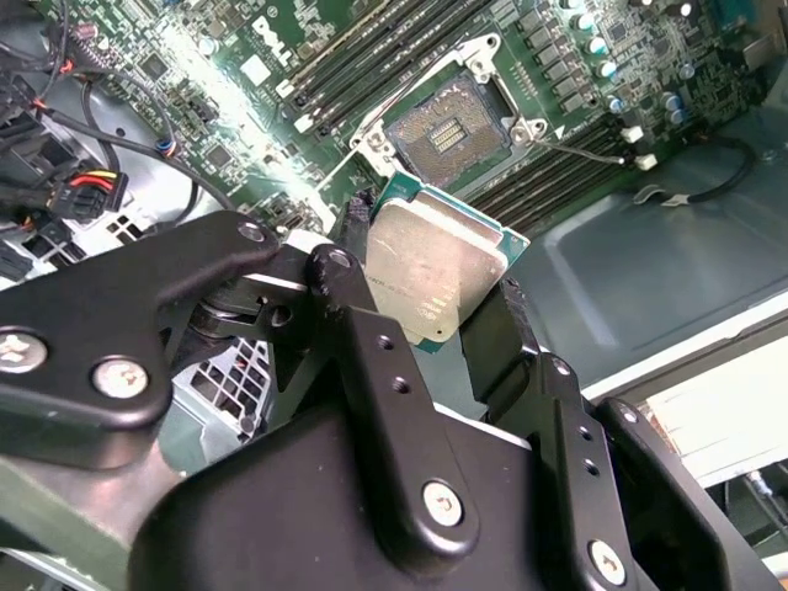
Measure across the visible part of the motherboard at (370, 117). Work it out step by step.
Physical size ≈ 33.5 cm
Endpoints: (170, 117), (734, 117)
Size in the image = 734 - 170 = 564 px
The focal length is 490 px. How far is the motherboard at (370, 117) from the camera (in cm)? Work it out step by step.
Depth = focal length · physical size / size in the image = 490 · 33.5 / 564 = 29.1 cm
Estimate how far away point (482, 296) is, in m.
0.150
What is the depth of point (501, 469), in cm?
8.4
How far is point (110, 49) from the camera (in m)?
0.272
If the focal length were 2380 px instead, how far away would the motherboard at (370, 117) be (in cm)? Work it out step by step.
Depth = focal length · physical size / size in the image = 2380 · 33.5 / 564 = 141.4 cm
